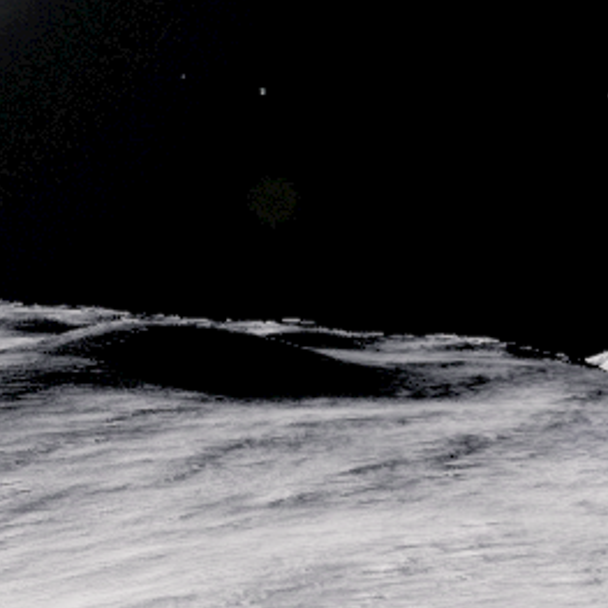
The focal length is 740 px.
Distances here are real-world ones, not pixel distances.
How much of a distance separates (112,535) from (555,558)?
69.7ft

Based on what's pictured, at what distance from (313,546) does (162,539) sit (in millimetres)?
7966

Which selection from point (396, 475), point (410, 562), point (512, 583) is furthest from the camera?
point (396, 475)

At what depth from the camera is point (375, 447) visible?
5782 cm

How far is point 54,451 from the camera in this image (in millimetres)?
61534

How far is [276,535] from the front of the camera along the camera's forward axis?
32.9m

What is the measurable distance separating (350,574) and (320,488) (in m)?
19.4

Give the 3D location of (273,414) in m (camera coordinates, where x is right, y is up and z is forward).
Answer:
(-2.55, -12.12, 78.60)

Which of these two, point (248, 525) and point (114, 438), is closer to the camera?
point (248, 525)

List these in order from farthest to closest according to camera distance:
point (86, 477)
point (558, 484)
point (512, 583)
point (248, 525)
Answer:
point (86, 477)
point (558, 484)
point (248, 525)
point (512, 583)

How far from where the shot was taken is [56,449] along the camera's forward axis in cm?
6240

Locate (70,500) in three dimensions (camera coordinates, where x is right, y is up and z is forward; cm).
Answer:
(-1329, -1187, 4600)

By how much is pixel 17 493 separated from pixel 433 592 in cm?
3569

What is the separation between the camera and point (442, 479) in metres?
44.8

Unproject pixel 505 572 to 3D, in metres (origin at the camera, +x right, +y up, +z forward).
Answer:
(6.56, -8.77, 22.97)

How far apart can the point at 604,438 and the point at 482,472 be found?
20516 millimetres

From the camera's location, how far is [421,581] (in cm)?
2245

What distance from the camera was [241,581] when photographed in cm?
2500

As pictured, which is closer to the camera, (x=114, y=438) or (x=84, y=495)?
(x=84, y=495)

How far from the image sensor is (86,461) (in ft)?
189

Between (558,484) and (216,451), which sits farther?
(216,451)

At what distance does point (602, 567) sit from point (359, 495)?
1933 centimetres

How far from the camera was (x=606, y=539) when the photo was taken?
27.9 m
